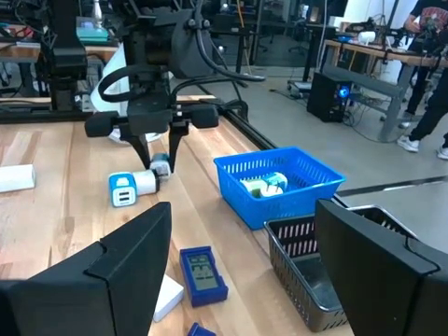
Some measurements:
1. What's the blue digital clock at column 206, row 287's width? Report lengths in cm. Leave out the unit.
3.3
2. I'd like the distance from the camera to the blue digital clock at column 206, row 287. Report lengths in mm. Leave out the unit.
293
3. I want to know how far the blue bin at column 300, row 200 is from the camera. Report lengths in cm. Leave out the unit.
38.4
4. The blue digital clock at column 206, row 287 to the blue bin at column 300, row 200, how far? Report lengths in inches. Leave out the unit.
6.5
